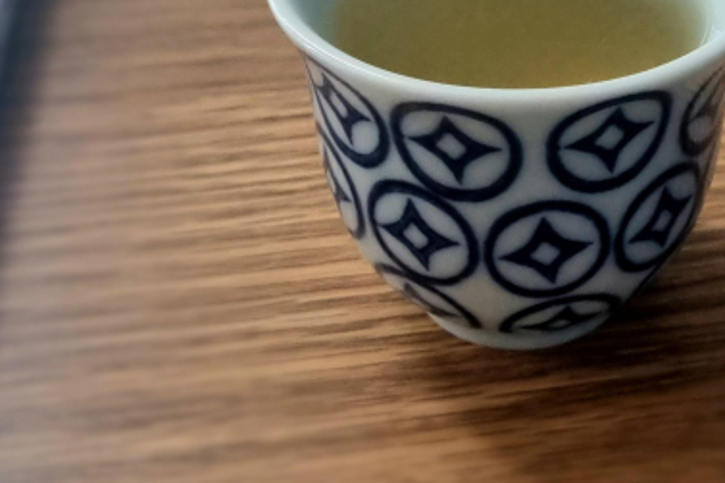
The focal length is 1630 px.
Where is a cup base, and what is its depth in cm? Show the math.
Location: (516, 339)
Opposite edges: (429, 318), (599, 326)
Apparent span = √((599 - 429)² + (326 - 318)²) = 170 px
Actual span ≈ 2.7 cm
Distance = focal length · actual span / apparent span = 1630 · 2.7 / 170 = 25.9 cm
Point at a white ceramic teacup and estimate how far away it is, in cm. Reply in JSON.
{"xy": [522, 154], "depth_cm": 22.7}
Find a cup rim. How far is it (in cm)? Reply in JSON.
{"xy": [514, 95], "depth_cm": 22.1}
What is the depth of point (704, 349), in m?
0.263
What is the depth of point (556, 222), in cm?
23.4
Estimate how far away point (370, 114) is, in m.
0.233
